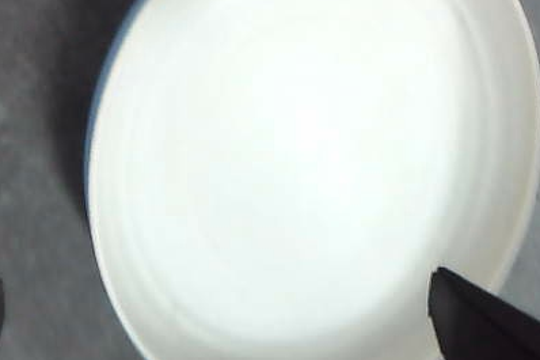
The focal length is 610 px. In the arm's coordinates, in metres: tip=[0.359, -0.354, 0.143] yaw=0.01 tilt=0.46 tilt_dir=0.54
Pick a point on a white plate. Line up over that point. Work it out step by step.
White plate: at (315, 132)
Going straight down, the gripper lands at: (113, 194)
Offset right in the image ≈ 0.089 m
Offset up in the image ≈ 0.014 m
Image right, in the arm's axes = (cos(yaw), sin(yaw)) = (cos(0.01), sin(0.01)) = (1.000, 0.010)
Image up, in the arm's axes = (-sin(yaw), cos(yaw)) = (-0.010, 1.000)
Move = offset right × image right + offset up × image up = 0.089 × (1.000, 0.010) + 0.014 × (-0.010, 1.000) = (0.089, 0.015) m
Goal = tip + move = (0.359, -0.354) + (0.089, 0.015) = (0.448, -0.339) m
Distance to move = √(0.089² + 0.015²) = 0.090 m
Lined up already (within 0.02 m)? 0.090 ≥ 0.02, so no
